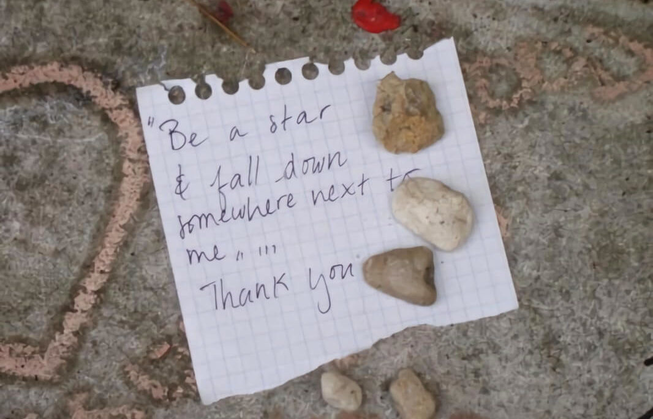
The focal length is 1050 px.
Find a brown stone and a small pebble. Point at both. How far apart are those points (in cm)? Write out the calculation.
Brown stone: pixel (405, 115), depth: about 32.9 cm
Small pebble: pixel (434, 212), depth: about 33.0 cm
Gap across the image: about 3.2 cm
Depth gap = 33.0 - 32.9 = 0.1 cm
Distance = sqrt(gap across the image^2 + depth gap^2) = sqrt(3.2^2 + 0.1^2) = 3.2 cm
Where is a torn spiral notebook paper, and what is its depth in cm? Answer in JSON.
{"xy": [307, 219], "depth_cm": 33.8}
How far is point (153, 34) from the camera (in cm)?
33.6
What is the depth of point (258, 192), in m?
0.337
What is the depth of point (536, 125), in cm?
34.0
